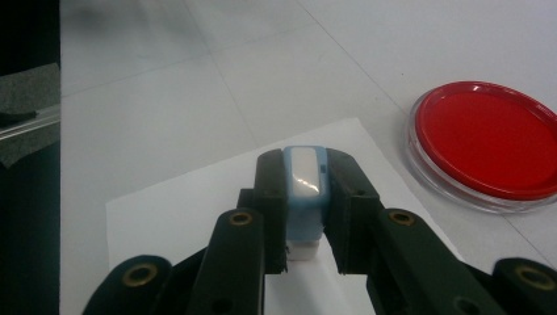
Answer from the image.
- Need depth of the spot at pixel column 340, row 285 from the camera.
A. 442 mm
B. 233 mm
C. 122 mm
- C. 122 mm
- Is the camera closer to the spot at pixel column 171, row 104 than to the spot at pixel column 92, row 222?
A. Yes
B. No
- B. No
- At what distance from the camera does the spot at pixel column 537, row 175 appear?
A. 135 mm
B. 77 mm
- A. 135 mm
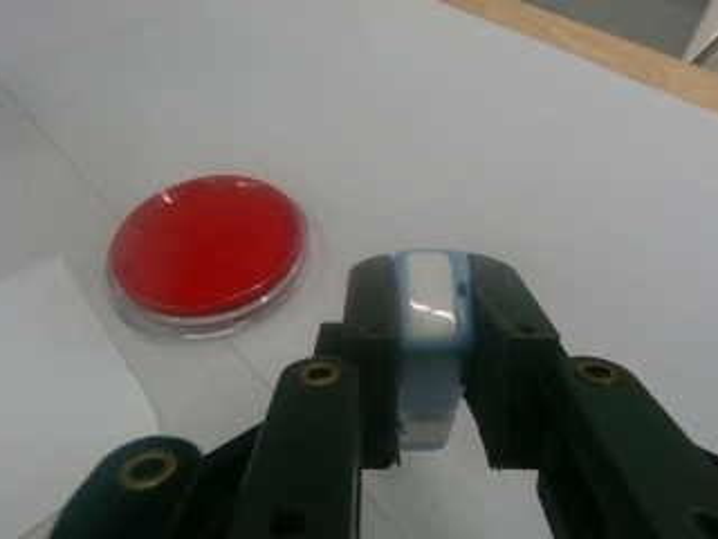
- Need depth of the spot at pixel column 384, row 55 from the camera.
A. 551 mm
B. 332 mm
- B. 332 mm
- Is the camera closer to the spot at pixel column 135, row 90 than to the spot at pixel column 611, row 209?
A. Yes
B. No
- B. No
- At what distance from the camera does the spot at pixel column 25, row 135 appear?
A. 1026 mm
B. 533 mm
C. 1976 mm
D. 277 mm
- D. 277 mm
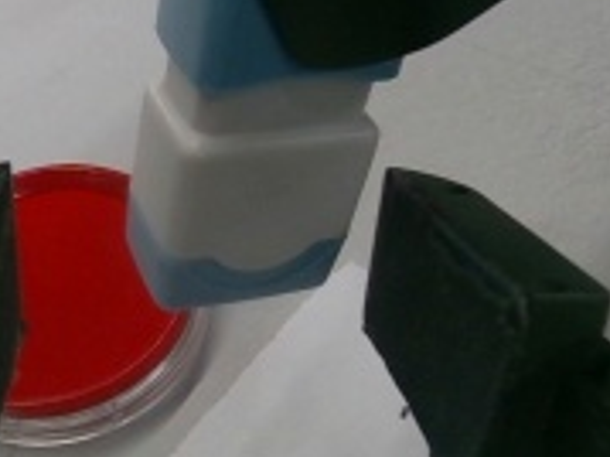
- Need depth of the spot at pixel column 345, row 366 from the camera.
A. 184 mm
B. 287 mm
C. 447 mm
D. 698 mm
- A. 184 mm
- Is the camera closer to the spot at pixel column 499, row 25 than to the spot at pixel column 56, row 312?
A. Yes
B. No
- B. No
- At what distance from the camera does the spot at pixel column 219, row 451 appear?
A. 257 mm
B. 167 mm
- B. 167 mm
